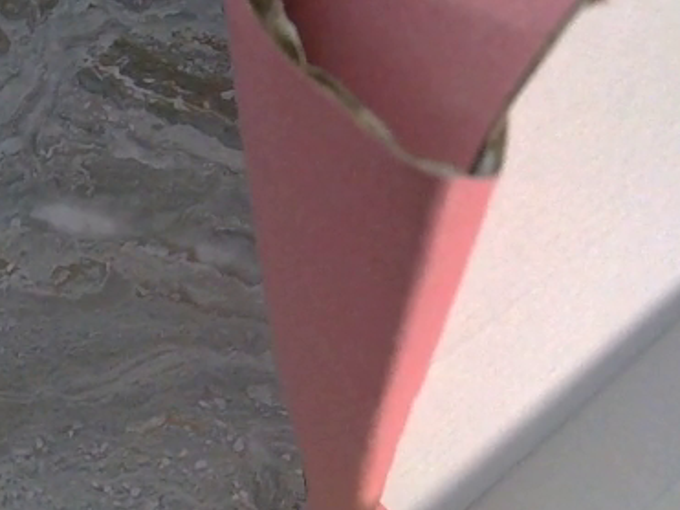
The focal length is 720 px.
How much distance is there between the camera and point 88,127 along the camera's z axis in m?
0.311

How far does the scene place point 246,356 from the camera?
0.915 feet

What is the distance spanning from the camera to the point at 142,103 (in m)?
0.323

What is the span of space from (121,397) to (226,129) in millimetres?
130

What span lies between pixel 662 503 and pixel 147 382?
6.99 inches

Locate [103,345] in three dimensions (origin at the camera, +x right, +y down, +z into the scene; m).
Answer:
(-0.090, 0.034, 0.268)

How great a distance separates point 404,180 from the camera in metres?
0.051

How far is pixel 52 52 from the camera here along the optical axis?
1.066ft

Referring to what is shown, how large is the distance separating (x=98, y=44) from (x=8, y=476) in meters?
0.196

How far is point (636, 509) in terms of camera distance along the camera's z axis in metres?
0.171

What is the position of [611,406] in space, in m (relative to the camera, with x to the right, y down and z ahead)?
(0.069, 0.039, 0.184)

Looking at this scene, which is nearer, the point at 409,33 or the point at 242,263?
the point at 409,33

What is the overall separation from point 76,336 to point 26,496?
0.060 metres

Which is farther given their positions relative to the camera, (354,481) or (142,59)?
(142,59)

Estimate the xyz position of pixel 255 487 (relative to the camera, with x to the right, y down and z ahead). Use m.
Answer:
(-0.031, 0.084, 0.257)

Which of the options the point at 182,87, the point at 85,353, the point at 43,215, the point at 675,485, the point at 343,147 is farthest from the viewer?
the point at 182,87

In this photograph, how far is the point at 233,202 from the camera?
0.310 m

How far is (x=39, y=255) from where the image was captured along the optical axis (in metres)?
0.279

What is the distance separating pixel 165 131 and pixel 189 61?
0.042 metres

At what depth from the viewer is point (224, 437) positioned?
0.262 meters

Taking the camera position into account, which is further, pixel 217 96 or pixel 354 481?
pixel 217 96

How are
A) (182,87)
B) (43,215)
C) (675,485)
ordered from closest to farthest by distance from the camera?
(675,485) < (43,215) < (182,87)

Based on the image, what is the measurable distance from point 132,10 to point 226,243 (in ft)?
0.430
